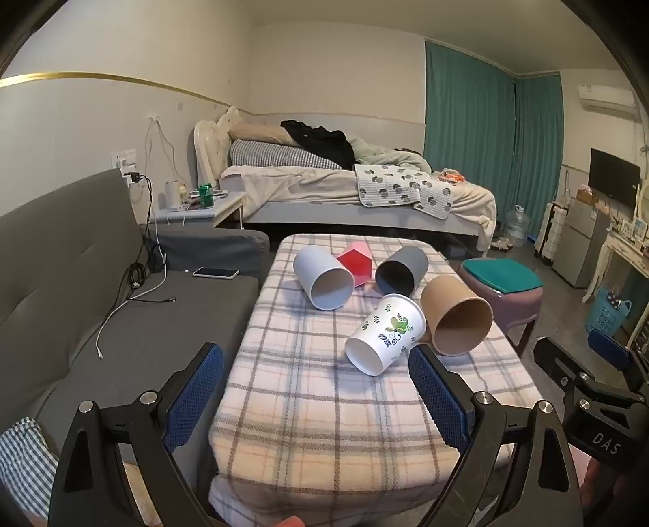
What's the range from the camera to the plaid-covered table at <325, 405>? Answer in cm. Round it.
23 cm.
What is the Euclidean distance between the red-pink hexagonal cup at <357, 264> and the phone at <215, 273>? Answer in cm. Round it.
61 cm.
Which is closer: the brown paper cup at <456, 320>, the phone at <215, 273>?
The brown paper cup.
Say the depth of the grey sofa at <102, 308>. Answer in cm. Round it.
57 cm.
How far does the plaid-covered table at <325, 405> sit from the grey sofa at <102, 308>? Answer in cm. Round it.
76 cm.
